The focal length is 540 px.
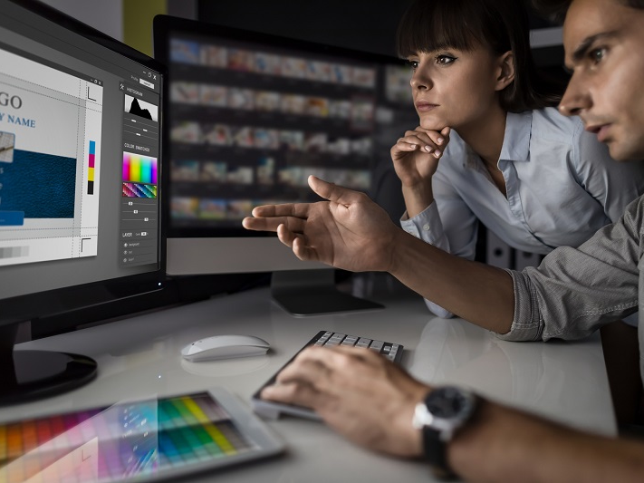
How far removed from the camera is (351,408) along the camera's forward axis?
55 centimetres

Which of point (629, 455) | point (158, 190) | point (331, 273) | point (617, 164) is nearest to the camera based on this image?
point (629, 455)

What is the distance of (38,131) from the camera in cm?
71

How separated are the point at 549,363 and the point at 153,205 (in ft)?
2.35

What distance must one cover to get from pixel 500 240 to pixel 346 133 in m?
0.56

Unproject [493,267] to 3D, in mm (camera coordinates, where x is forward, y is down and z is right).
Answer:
(1069, 52, 341)

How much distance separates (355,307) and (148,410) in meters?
0.70

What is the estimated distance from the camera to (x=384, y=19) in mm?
2034

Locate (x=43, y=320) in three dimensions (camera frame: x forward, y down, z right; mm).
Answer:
(979, 142, -501)

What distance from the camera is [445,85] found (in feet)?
4.45

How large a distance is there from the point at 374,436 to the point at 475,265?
61 cm

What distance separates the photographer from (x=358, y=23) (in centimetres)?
204

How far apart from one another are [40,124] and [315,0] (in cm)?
157

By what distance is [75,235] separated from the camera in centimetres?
79

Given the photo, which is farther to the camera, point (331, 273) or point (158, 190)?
point (331, 273)

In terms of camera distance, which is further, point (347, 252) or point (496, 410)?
point (347, 252)

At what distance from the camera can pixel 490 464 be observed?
18.6 inches

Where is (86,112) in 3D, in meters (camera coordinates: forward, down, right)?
(0.79, -0.19, -0.34)

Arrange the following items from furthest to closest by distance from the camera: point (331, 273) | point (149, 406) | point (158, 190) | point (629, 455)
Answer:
point (331, 273), point (158, 190), point (149, 406), point (629, 455)

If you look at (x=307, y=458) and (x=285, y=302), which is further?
(x=285, y=302)

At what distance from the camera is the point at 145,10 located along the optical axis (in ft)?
5.55

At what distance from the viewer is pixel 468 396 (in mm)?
512

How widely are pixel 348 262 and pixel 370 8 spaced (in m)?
1.36
